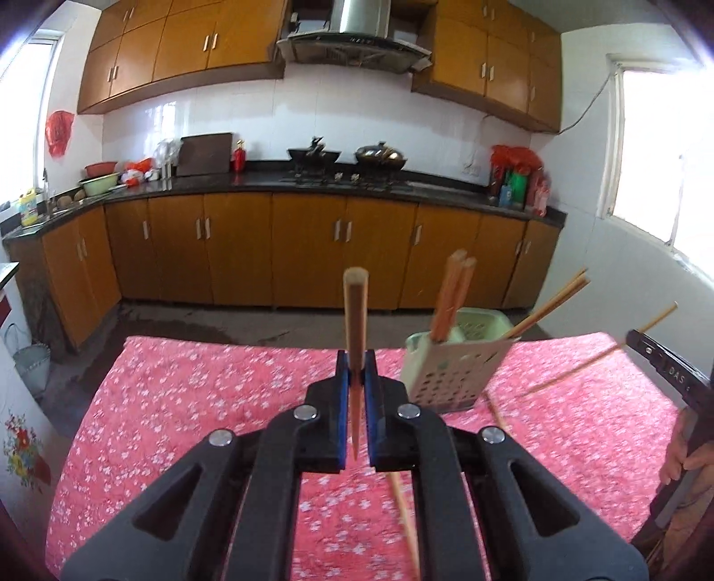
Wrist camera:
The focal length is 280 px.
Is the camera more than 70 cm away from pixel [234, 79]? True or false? True.
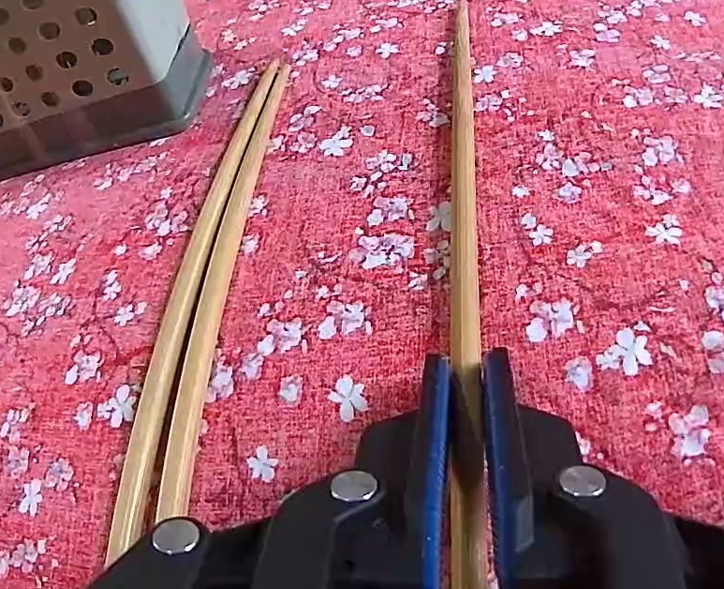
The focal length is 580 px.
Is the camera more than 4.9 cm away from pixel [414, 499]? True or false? True.
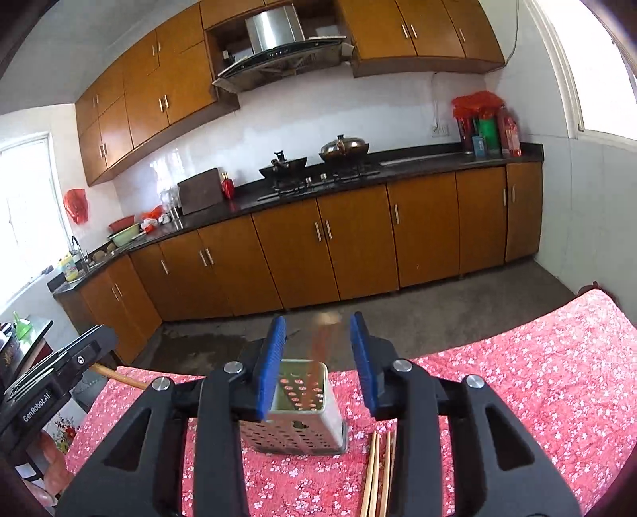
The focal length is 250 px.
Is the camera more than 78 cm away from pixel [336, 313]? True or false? True.
